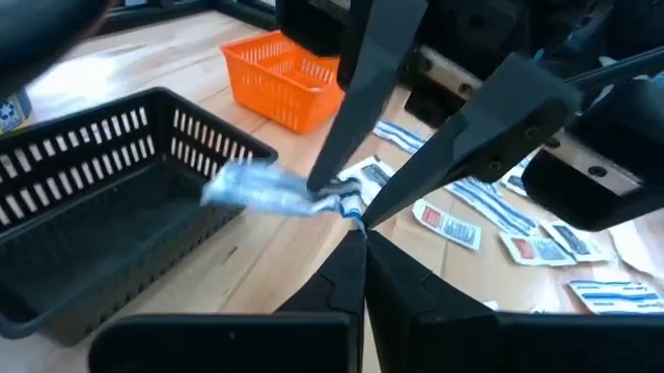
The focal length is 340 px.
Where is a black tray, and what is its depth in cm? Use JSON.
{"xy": [107, 169], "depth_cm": 23.9}
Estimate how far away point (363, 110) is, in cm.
12.0
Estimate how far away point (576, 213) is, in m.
0.139
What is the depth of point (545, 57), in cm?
12.6
